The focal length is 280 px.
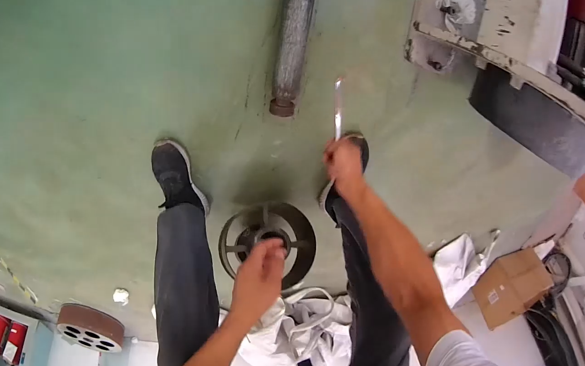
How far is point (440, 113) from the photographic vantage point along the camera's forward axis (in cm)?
84.4

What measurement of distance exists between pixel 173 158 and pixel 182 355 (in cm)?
48.1

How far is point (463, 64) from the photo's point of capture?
2.274 ft

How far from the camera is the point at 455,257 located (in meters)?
1.43

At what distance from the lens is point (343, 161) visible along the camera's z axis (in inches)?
20.96

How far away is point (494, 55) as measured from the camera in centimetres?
37.6

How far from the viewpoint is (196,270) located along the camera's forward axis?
20.97 inches

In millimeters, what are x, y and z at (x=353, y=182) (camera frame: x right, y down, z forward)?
(115, -1, 517)

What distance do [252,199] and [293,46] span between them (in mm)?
494

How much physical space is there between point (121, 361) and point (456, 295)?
2.52 meters

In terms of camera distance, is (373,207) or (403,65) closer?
(373,207)

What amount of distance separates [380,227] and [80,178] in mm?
872

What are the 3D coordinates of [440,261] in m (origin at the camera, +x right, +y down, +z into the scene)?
(0.862, 0.456, 1.420)

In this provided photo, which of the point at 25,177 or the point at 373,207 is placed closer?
the point at 373,207

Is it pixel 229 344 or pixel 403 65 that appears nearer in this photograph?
pixel 229 344

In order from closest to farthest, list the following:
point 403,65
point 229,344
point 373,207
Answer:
point 229,344 → point 373,207 → point 403,65

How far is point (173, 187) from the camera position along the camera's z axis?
68.0 centimetres

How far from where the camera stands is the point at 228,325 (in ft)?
1.15

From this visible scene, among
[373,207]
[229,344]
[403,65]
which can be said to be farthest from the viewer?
[403,65]

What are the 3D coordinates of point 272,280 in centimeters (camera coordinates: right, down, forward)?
(-2.8, 14.4, 39.8)

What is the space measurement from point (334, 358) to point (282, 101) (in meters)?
1.26

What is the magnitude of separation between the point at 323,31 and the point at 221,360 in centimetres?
69.6

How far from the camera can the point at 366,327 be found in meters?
0.48
